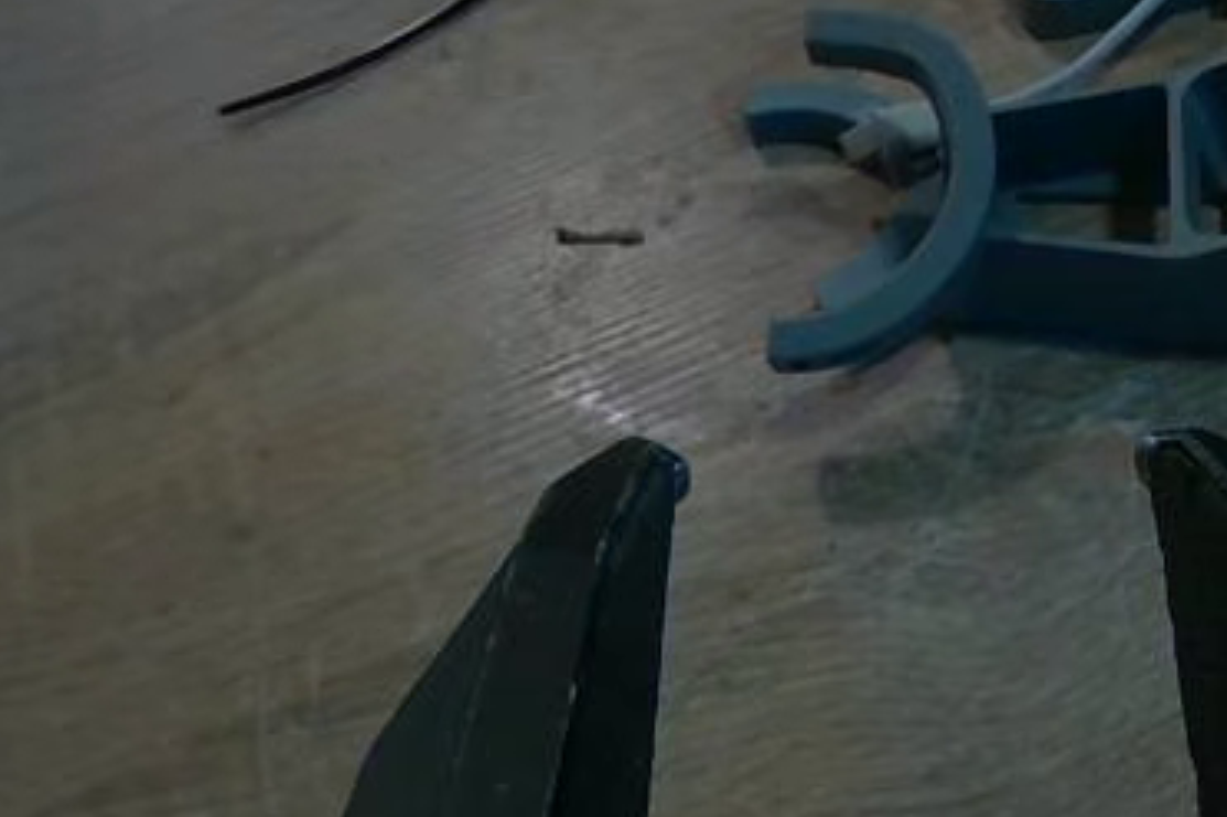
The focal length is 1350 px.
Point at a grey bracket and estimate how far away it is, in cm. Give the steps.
Pixel: (1215, 173)
Endpoints: (1082, 95), (1146, 349)
Size in pixels = sqrt((1146 - 1082)**2 + (349 - 95)**2) = 262 px
Real size ~ 4.5 cm
Distance = focal length * real size / size in pixels = 1350 * 4.5 / 262 = 23.2 cm
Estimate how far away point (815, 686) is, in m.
0.191
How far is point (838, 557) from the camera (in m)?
0.204
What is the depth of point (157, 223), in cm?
27.5
